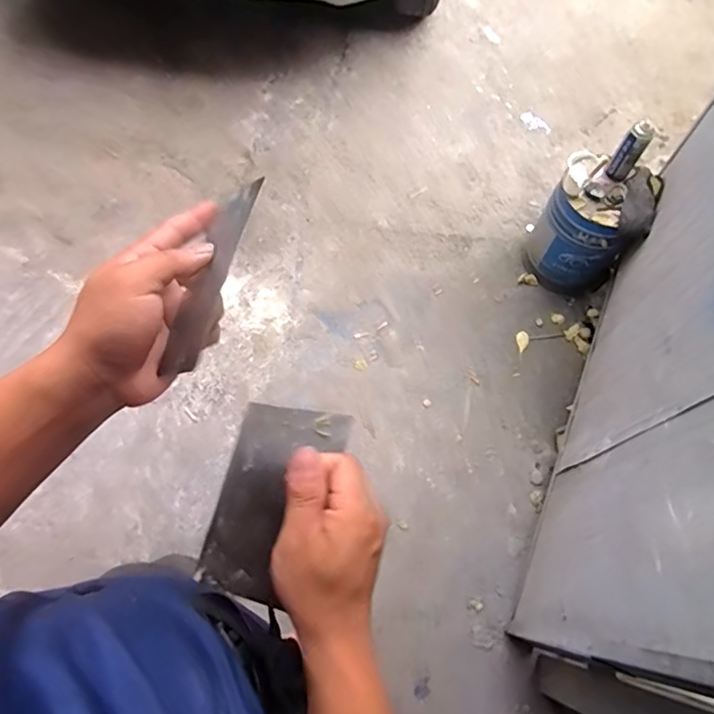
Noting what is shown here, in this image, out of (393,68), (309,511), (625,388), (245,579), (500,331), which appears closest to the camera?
(309,511)

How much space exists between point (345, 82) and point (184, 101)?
707mm

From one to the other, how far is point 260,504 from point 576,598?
2.891ft

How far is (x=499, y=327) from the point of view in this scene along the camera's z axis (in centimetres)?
176.9

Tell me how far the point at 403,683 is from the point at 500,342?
3.389 feet

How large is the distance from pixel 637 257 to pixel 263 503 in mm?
1461

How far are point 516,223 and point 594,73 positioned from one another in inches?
39.40

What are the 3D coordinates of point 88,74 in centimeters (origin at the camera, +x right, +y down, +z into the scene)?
(-115.4, -121.4, 225.9)

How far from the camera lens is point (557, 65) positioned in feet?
7.84

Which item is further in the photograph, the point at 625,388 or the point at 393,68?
the point at 393,68

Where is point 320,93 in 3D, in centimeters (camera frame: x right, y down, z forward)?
(-15.1, -110.6, 220.7)

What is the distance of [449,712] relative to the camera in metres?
1.20

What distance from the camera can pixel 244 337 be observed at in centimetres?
170.7

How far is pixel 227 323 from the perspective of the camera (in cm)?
172.0

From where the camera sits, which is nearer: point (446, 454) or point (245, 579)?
point (245, 579)

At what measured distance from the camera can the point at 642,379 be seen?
1123mm

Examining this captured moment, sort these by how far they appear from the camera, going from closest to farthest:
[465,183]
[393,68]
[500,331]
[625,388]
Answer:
1. [625,388]
2. [500,331]
3. [465,183]
4. [393,68]

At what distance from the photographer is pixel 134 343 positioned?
0.31 m

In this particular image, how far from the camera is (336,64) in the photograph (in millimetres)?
2263

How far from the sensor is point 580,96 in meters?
2.29

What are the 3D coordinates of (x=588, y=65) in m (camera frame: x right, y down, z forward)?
(1.053, -1.325, 2.391)

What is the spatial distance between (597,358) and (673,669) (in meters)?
0.98

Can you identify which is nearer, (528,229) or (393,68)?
(528,229)
